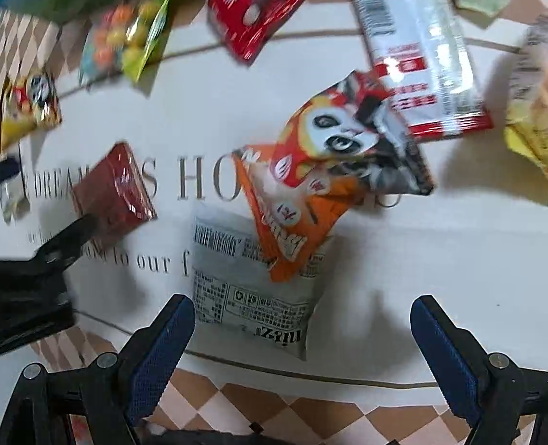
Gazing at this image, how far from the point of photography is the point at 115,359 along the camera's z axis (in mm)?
71

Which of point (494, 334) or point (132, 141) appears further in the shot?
point (132, 141)

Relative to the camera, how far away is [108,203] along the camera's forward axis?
192 mm

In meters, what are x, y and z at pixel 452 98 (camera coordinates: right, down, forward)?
(0.091, -0.064, 0.123)

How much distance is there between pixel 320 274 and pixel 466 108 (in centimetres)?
12.1

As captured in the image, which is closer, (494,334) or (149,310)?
(494,334)

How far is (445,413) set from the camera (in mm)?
156

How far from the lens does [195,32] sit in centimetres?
15.8

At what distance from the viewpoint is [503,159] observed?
0.121m

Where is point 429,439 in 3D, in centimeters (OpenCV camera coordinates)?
(11.5, 17.2, 16.2)

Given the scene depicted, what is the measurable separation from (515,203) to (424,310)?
0.310 ft

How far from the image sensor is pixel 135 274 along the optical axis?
20.2 centimetres

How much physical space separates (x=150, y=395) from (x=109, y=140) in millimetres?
184

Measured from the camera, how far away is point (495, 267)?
132 mm

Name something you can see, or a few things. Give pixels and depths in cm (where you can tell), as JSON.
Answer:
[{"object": "grey-white packet", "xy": [250, 280], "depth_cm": 17.4}, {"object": "orange panda bag", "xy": [327, 159]}]

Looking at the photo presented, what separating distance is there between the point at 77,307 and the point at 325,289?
24.1 cm

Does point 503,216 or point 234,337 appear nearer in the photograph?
point 503,216

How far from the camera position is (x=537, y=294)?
0.408 feet
